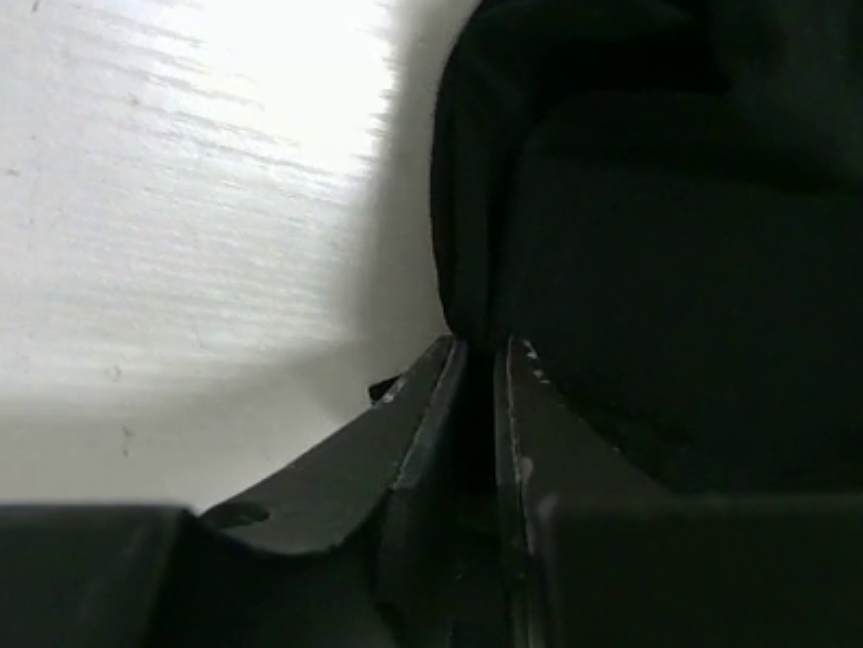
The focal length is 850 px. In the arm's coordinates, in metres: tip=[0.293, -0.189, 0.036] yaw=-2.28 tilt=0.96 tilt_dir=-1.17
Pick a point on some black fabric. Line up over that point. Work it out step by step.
Black fabric: pixel (790, 196)
Where the gripper would land: (421, 342)
Offset right in the picture ≈ 0.092 m
Offset up in the picture ≈ 0.030 m
Picture right, in the arm's axes = (cos(yaw), sin(yaw)) = (cos(-2.28), sin(-2.28)) = (-0.651, -0.759)
Picture up, in the arm's axes = (-sin(yaw), cos(yaw)) = (0.759, -0.651)
Move = offset right × picture right + offset up × picture up = 0.092 × (-0.651, -0.759) + 0.030 × (0.759, -0.651) = (-0.037, -0.089) m
Target = tip + move = (0.293, -0.189) + (-0.037, -0.089) = (0.256, -0.278) m
Distance to move = √((-0.037)² + (-0.089)²) = 0.096 m
Lined up before moving (within 0.02 m)? 0.096 ≥ 0.02, so no
